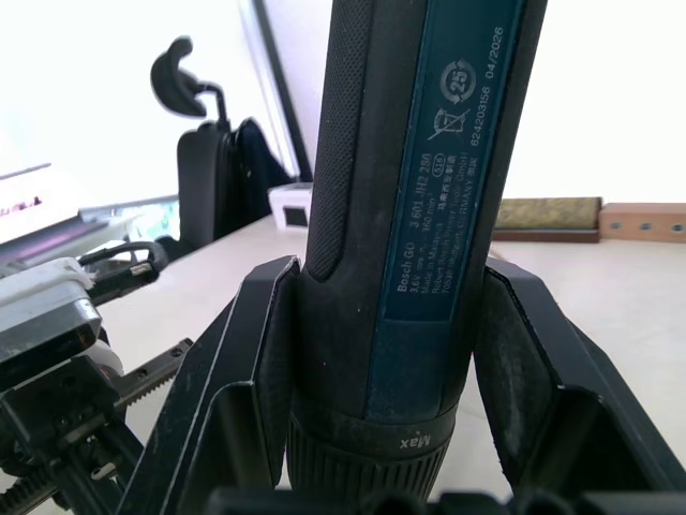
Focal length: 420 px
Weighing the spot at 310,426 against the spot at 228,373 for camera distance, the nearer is the spot at 228,373.
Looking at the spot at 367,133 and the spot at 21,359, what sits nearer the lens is the spot at 367,133.
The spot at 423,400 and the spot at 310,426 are 2.4 centimetres apart.
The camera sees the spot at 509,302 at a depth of 7.0 centimetres.
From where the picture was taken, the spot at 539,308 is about 6.8 centimetres away.
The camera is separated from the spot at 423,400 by 8.0 centimetres.
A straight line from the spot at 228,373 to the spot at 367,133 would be 4.2 centimetres long.
